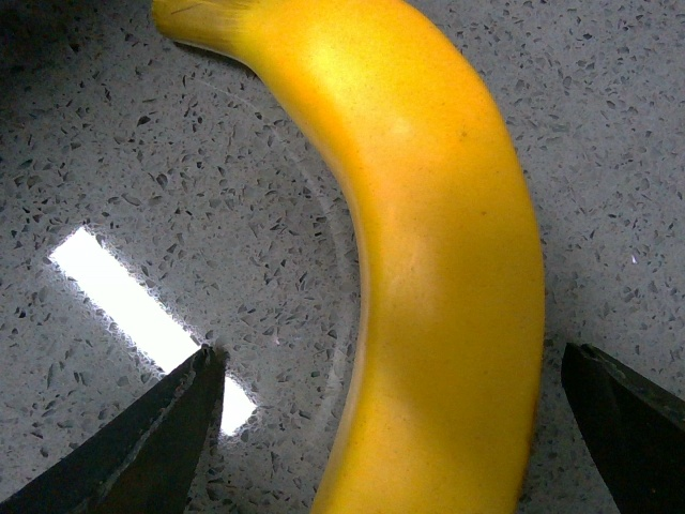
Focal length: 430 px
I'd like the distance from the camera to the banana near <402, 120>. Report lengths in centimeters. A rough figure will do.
8 cm, roughly.
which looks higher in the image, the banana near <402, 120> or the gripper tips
The banana near <402, 120> is higher in the image.
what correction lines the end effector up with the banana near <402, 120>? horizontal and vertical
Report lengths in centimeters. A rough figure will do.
Go 0 cm to the right and 5 cm up.
